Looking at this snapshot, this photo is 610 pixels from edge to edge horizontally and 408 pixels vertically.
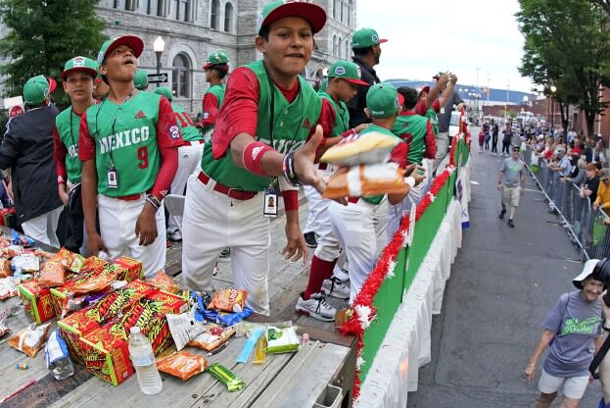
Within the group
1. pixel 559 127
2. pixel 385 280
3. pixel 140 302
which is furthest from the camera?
pixel 559 127

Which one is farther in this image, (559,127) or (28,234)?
(559,127)

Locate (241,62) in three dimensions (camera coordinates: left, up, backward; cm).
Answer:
(535, 1187, -4016)

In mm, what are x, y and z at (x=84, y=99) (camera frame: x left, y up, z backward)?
(1962, 927, -4188)

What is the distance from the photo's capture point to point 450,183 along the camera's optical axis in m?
10.0

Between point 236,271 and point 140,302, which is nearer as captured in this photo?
point 140,302

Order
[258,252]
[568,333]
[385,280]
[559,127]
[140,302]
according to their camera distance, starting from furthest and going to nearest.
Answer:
[559,127] → [568,333] → [385,280] → [258,252] → [140,302]

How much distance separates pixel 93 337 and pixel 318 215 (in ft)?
12.6

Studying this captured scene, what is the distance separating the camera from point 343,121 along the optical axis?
4.61 meters

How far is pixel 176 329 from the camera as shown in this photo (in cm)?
249

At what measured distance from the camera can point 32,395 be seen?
2.20 metres

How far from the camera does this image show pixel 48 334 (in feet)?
8.70

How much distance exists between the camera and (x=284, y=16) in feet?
8.53

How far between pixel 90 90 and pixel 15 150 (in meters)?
0.95

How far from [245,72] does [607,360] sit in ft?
10.7

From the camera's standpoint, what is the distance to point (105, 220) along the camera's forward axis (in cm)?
358

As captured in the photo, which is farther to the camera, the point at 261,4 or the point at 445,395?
the point at 261,4

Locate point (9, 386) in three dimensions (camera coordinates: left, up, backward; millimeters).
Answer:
(1398, -862, -2274)

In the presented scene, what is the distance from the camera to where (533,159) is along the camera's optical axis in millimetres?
26569

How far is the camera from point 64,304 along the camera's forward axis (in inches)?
107

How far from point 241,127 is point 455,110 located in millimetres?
22104

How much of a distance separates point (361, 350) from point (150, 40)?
31.8 metres

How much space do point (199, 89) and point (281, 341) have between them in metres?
33.9
